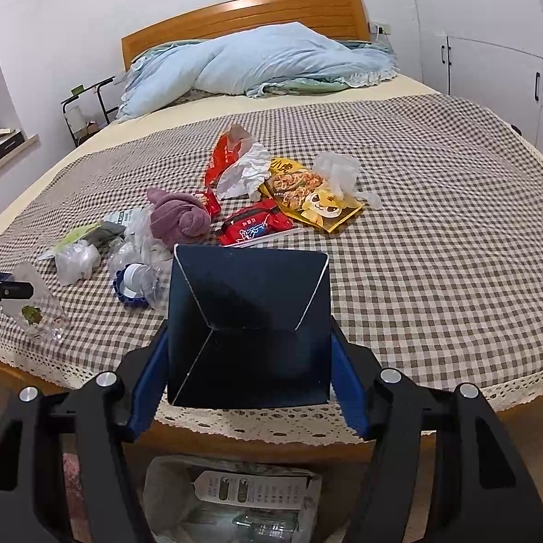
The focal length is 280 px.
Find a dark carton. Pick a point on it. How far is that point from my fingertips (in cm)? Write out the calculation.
Where the fingertips would meet: at (251, 327), depth: about 12.9 cm
Dark carton: at (248, 326), depth: about 10.4 cm
Forward = object depth - fingertip depth = 10.4 - 12.9 = -2.5 cm
Right of the fingertips: about -0.2 cm
Down from the fingertips: about -0.7 cm
Distance = sqrt(forward^2 + right^2 + down^2) = sqrt((-2.5)^2 + (-0.2)^2 + (-0.7)^2) = 2.6 cm
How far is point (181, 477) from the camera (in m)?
0.41
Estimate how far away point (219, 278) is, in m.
0.11
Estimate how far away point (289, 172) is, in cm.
42.5
